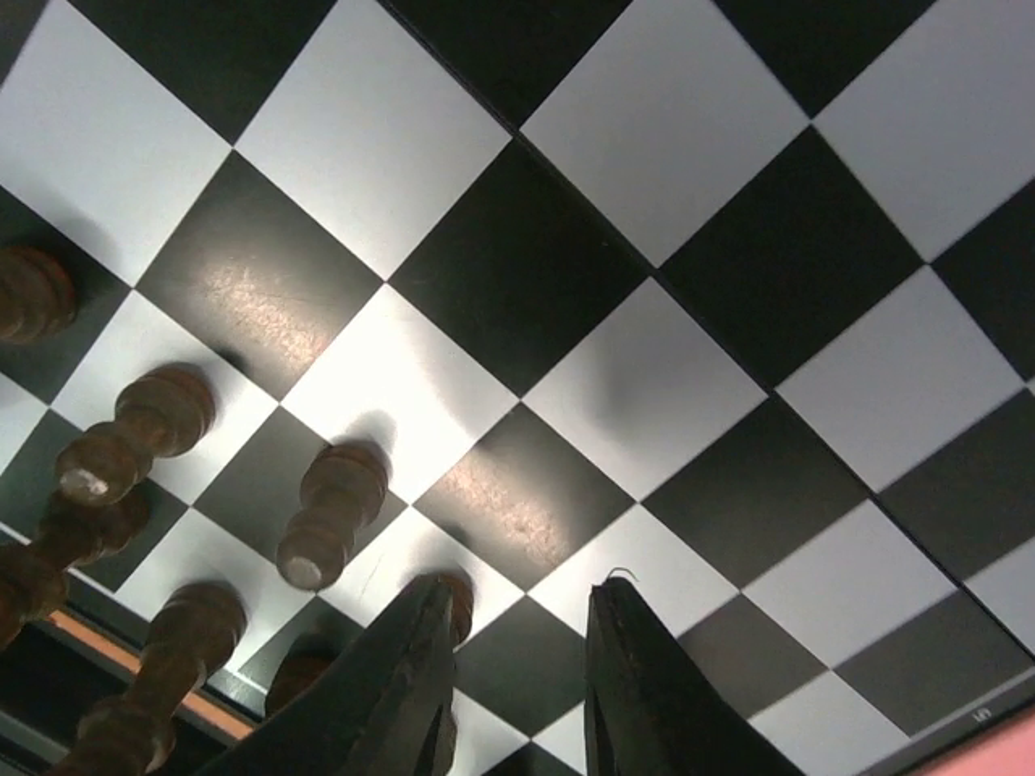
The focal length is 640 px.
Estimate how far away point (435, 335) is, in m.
0.111
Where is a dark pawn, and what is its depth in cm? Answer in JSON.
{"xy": [38, 295], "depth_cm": 10.3}
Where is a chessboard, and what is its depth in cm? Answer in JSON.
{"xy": [659, 278], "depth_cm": 10.6}
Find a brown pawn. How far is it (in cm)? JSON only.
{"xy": [167, 408], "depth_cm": 10.9}
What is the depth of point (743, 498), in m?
0.122
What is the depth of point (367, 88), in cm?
9.7
